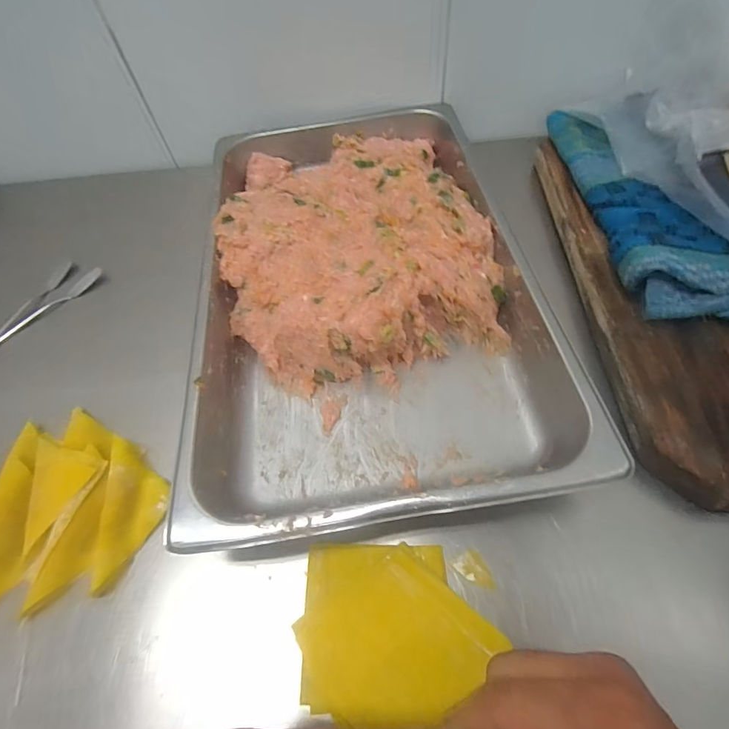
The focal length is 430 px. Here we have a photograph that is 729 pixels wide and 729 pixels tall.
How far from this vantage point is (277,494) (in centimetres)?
36.1

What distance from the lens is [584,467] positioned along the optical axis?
11.72 inches

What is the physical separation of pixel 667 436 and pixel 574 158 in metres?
0.34

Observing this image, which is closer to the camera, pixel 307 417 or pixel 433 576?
pixel 433 576

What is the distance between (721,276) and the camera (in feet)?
1.21

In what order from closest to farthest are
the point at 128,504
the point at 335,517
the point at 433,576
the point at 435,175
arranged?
the point at 335,517 < the point at 433,576 < the point at 128,504 < the point at 435,175

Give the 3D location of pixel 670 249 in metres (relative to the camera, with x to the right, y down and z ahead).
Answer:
(0.272, -0.103, 0.371)

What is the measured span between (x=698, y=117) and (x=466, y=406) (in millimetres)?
313

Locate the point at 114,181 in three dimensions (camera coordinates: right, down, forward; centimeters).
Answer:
(-37.5, -27.6, 63.1)

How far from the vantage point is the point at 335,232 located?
43.3 centimetres

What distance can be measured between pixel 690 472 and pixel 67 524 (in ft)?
1.57

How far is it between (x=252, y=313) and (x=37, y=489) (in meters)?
0.23

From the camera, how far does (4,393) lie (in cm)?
49.0

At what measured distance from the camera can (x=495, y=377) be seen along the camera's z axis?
0.40 metres

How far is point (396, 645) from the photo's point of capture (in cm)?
29.8

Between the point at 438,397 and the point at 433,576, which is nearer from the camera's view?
the point at 433,576

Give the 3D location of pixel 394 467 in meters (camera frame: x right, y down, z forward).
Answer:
(0.026, 0.086, 0.365)

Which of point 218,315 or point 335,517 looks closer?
point 335,517

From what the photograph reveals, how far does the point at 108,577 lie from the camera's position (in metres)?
0.33

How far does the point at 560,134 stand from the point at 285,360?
1.454 ft

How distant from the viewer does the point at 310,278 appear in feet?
1.32

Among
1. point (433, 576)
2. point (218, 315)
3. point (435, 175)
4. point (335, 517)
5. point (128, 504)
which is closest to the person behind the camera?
point (335, 517)

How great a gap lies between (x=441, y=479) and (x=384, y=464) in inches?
1.96
